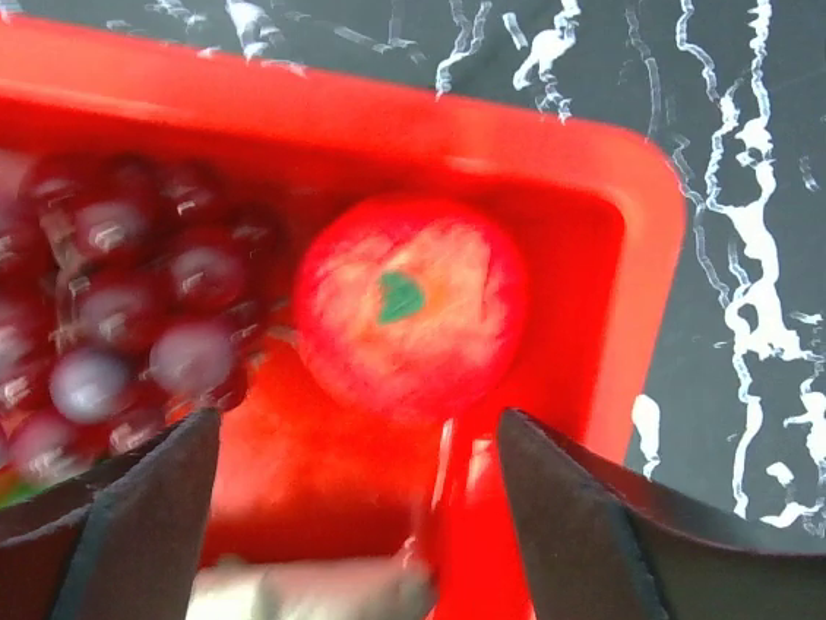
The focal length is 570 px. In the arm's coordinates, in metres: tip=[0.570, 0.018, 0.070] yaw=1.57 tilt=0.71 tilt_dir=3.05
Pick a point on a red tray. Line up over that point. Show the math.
Red tray: at (315, 474)
Going straight down, the gripper lands at: (348, 382)
Error right in the image ≈ -0.012 m
Error up in the image ≈ -0.033 m
Image right, in the arm's axes = (cos(yaw), sin(yaw)) = (cos(1.57), sin(1.57)) = (0.001, 1.000)
Image up, in the arm's axes = (-sin(yaw), cos(yaw)) = (-1.000, 0.001)
Move = error right × image right + error up × image up = -0.012 × (0.001, 1.000) + (-0.033) × (-1.000, 0.001) = (0.033, -0.012) m
Target = tip + move = (0.570, 0.018) + (0.033, -0.012) = (0.603, 0.006) m
Length of the move = √(0.033² + (-0.012)²) = 0.035 m
Lined up to begin with (within 0.02 m)? 0.035 ≥ 0.02, so no
